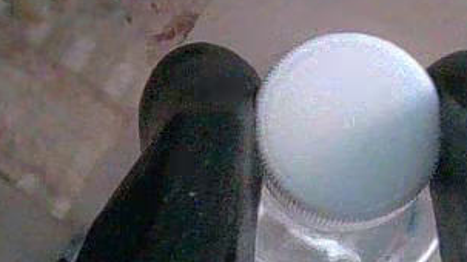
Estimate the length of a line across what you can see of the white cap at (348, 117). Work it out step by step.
True size ~ 2.6 cm
Endpoints: (348, 34), (348, 221)
Size in pixels = 221 - 34 = 187 px
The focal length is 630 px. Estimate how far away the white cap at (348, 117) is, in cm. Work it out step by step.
Depth = focal length * true size / size in pixels = 630 * 2.6 / 187 = 8.8 cm
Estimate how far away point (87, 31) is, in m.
0.687
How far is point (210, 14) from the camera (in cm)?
66.5
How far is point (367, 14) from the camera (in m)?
0.638
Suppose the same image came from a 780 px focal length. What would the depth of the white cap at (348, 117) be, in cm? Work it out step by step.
Depth = focal length * true size / size in pixels = 780 * 2.6 / 187 = 10.8 cm
